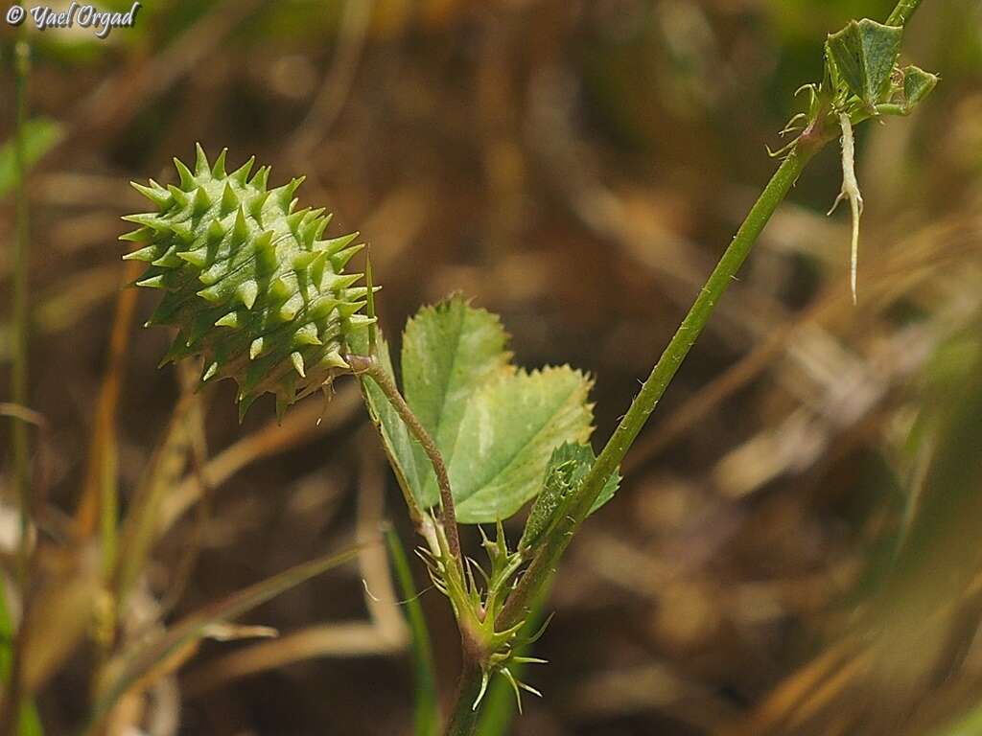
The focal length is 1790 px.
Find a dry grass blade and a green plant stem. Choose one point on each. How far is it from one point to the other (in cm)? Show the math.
Dry grass blade: at (107, 423), depth ≈ 13.3 cm
Green plant stem: at (23, 303), depth ≈ 12.0 cm
Offset across the image ≈ 0.9 cm
Depth offset = 13.3 − 12.0 = 1.3 cm
Distance = √(offset across the image² + depth offset²) = √(0.9² + 1.3²) = 1.6 cm
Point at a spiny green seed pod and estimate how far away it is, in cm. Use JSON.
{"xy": [247, 281], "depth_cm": 8.3}
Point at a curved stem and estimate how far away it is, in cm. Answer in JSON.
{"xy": [658, 380], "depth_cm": 8.5}
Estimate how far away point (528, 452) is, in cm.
9.9
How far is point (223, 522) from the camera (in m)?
0.18
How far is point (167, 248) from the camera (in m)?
0.08
